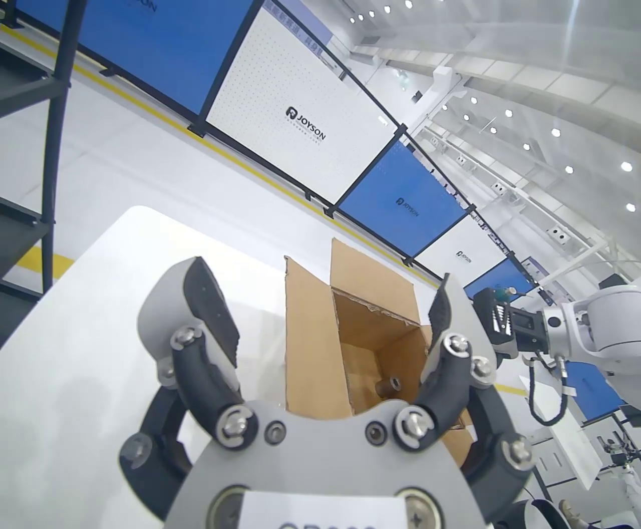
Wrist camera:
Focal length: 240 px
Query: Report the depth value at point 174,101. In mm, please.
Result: About 1827 mm.
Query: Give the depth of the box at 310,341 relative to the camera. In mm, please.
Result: Estimated at 307 mm.
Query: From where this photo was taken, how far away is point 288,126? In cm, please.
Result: Approximately 208.0 cm.
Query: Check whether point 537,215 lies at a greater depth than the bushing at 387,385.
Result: Yes
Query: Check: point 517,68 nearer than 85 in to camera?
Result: No
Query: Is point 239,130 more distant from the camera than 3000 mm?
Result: No
